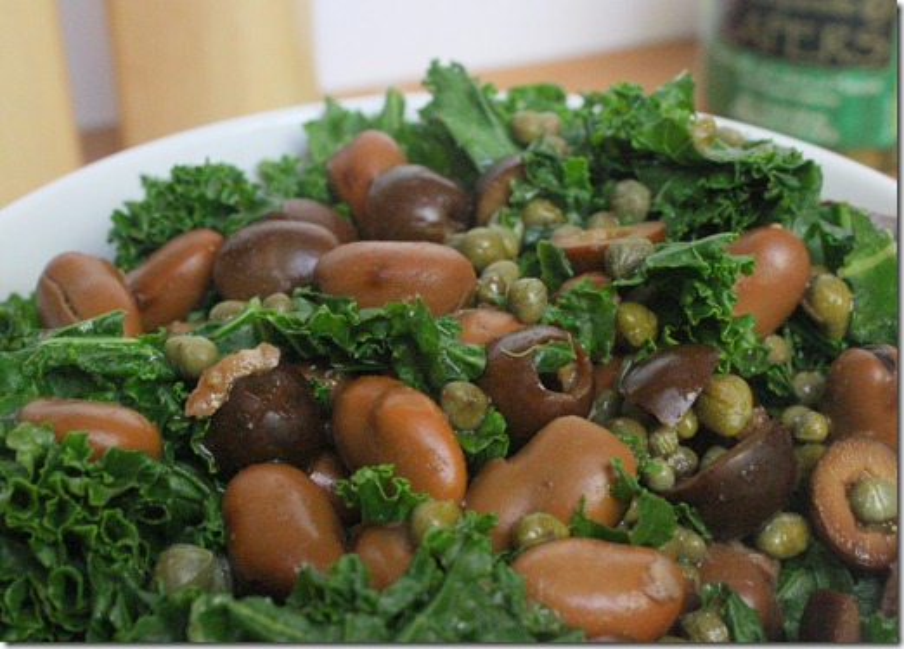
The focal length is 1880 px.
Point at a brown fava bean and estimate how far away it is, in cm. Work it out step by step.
Position in the image: (605, 585)
Edge pixels: (513, 563), (681, 606)
Apparent size = √((681 − 513)² + (606 − 563)²) = 173 px
True size ≈ 2.2 cm
Depth = focal length × true size ÷ apparent size = 1880 × 2.2 ÷ 173 = 23.9 cm
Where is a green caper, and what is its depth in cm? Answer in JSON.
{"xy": [189, 568], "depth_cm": 24.5}
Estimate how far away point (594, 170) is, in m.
0.32
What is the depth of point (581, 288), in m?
0.27
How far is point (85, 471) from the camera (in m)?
0.24
